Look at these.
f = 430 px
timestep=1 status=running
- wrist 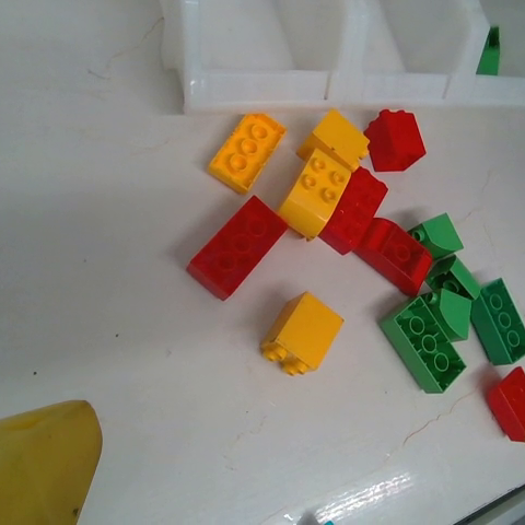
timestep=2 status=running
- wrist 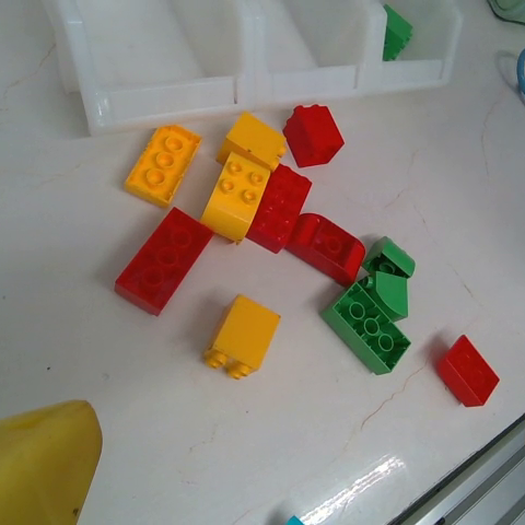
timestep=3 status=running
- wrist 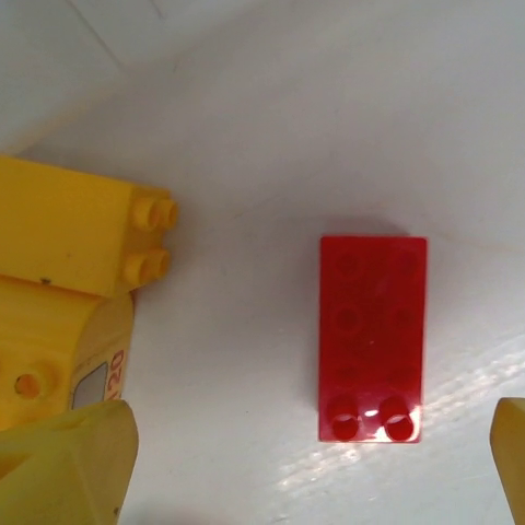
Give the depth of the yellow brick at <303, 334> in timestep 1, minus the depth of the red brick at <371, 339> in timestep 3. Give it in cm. 13.2 cm
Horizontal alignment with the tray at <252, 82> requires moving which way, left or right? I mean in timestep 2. left
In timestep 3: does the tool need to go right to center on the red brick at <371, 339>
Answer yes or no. yes
